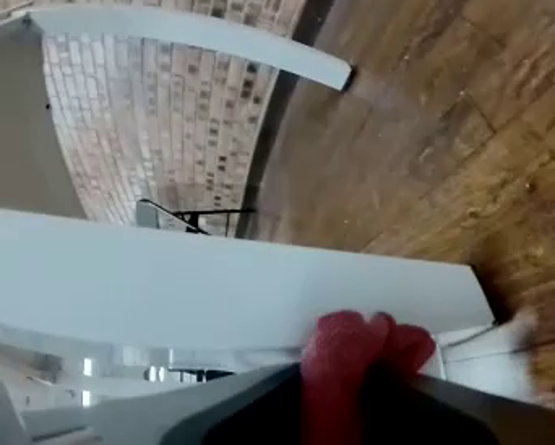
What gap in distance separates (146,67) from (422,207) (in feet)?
4.073

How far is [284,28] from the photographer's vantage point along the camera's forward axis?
2.734ft

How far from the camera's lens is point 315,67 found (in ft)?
1.497

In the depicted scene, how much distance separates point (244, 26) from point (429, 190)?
0.452 meters

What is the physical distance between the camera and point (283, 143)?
1.087m

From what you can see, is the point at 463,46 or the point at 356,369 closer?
the point at 356,369

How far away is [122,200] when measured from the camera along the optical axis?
5.840 feet

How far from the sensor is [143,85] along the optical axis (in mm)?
1054

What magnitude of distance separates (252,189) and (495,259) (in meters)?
1.574

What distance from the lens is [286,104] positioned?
1.126 metres

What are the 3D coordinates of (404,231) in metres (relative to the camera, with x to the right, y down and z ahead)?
(0.144, 0.008, 0.254)

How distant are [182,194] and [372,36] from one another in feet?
5.121

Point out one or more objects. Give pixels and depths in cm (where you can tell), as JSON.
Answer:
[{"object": "white leg", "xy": [187, 285]}, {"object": "cloth", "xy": [335, 424], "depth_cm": 7.5}]

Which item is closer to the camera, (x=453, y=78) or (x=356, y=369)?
(x=356, y=369)

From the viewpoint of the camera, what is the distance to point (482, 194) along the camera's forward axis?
15.9cm

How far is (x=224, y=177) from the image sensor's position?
157.9cm

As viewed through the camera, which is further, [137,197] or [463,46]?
[137,197]

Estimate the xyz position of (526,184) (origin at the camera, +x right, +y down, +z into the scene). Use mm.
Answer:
(177, -34, 120)
